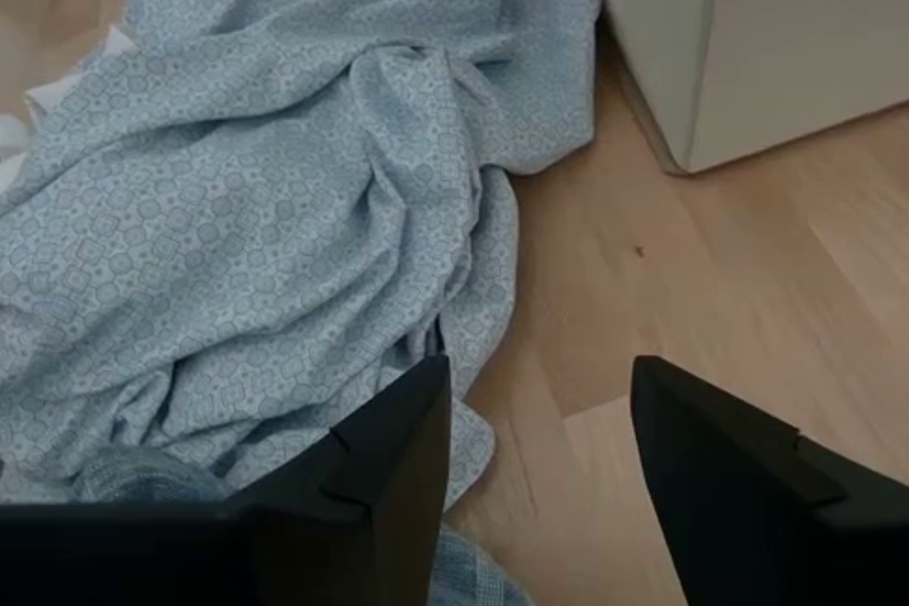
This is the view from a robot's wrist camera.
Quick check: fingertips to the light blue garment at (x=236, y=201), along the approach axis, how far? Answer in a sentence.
The approach depth from the fingertips to the light blue garment at (x=236, y=201) is about 13.3 cm.
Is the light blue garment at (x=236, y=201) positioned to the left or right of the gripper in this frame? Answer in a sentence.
With respect to the fingers, the light blue garment at (x=236, y=201) is located on the left.
